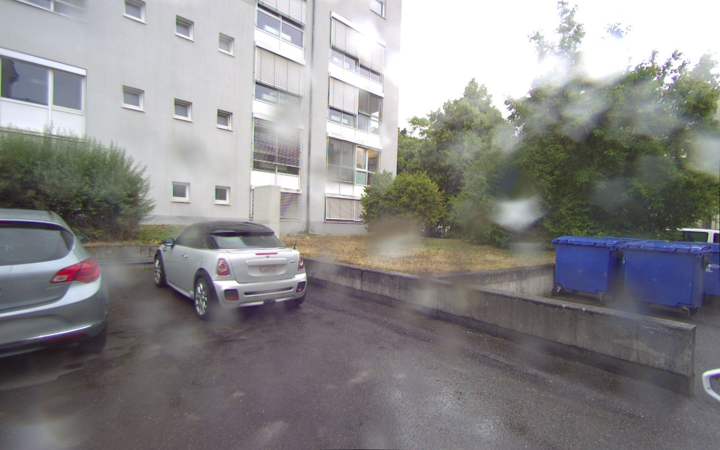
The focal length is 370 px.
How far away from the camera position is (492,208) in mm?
13313

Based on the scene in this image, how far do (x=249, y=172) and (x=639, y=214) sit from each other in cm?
1480

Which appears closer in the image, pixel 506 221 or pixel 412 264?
pixel 412 264

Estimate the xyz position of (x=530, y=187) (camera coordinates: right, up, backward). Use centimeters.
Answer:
(532, 123, -1167)

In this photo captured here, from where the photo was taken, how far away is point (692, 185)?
11639mm

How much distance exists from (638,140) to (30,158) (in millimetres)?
15661

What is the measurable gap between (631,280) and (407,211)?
33.8 feet

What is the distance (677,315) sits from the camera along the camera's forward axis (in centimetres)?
672

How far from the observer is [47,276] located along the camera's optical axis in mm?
3329

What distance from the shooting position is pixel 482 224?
1350cm

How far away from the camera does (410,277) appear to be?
5.62 metres

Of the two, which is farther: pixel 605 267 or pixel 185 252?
pixel 605 267

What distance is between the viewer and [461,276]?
6.18m

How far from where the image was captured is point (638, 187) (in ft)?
34.8

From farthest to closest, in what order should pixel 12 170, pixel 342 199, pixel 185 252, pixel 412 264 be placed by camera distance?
pixel 342 199 → pixel 12 170 → pixel 412 264 → pixel 185 252

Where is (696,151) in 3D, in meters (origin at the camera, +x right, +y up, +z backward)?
(10.54, 2.32, -11.65)

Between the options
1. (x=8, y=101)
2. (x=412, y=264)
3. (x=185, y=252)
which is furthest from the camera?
(x=8, y=101)

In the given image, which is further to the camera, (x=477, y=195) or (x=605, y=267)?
(x=477, y=195)

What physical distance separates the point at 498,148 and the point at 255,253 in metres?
11.7

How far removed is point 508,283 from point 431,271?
2014 mm

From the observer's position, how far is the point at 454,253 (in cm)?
1005

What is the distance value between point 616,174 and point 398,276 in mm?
10188

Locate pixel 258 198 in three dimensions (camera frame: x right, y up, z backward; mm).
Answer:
(-2972, 814, -10550)
